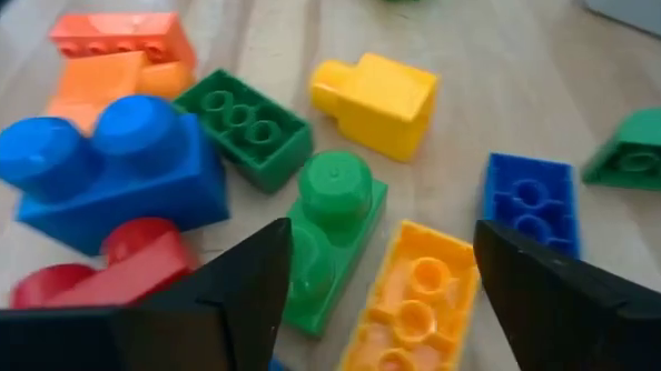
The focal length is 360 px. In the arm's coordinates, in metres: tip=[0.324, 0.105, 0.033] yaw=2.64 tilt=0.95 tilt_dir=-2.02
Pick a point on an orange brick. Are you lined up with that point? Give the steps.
Orange brick: pixel (87, 36)
Going straight down, the gripper lands at: (386, 256)
Gap right in the image ≈ -0.147 m
Gap up in the image ≈ 0.116 m
Image right, in the arm's axes = (cos(yaw), sin(yaw)) = (cos(2.64), sin(2.64)) = (-0.877, 0.481)
Image up, in the arm's axes = (-sin(yaw), cos(yaw)) = (-0.481, -0.877)
Move = gap right × image right + gap up × image up = -0.147 × (-0.877, 0.481) + 0.116 × (-0.481, -0.877) = (0.073, -0.172) m
New position = tip + move = (0.324, 0.105) + (0.073, -0.172) = (0.397, -0.067) m
Distance to move = √(0.073² + (-0.172)²) = 0.187 m
Lined up (within 0.02 m)? 0.187 ≥ 0.02, so no
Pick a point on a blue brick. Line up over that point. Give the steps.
Blue brick: pixel (530, 194)
Going straight down, the gripper lands at: (386, 256)
Gap right in the image ≈ 0.057 m
Gap up in the image ≈ 0.025 m
Image right, in the arm's axes = (cos(yaw), sin(yaw)) = (cos(2.64), sin(2.64)) = (-0.877, 0.481)
Image up, in the arm's axes = (-sin(yaw), cos(yaw)) = (-0.481, -0.877)
Move = gap right × image right + gap up × image up = 0.057 × (-0.877, 0.481) + 0.025 × (-0.481, -0.877) = (-0.062, 0.005) m
New position = tip + move = (0.324, 0.105) + (-0.062, 0.005) = (0.262, 0.110) m
Distance to move = √((-0.062)² + 0.005²) = 0.062 m
Lined up before moving (within 0.02 m)? 0.062 ≥ 0.02, so no
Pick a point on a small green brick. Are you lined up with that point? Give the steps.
Small green brick: pixel (649, 159)
Going straight down, the gripper lands at: (386, 256)
Gap right in the image ≈ 0.108 m
Gap up in the image ≈ 0.040 m
Image right, in the arm's axes = (cos(yaw), sin(yaw)) = (cos(2.64), sin(2.64)) = (-0.877, 0.481)
Image up, in the arm's axes = (-sin(yaw), cos(yaw)) = (-0.481, -0.877)
Move = gap right × image right + gap up × image up = 0.108 × (-0.877, 0.481) + 0.040 × (-0.481, -0.877) = (-0.114, 0.017) m
New position = tip + move = (0.324, 0.105) + (-0.114, 0.017) = (0.210, 0.122) m
Distance to move = √((-0.114)² + 0.017²) = 0.115 m
Lined up (within 0.02 m)? 0.115 ≥ 0.02, so no
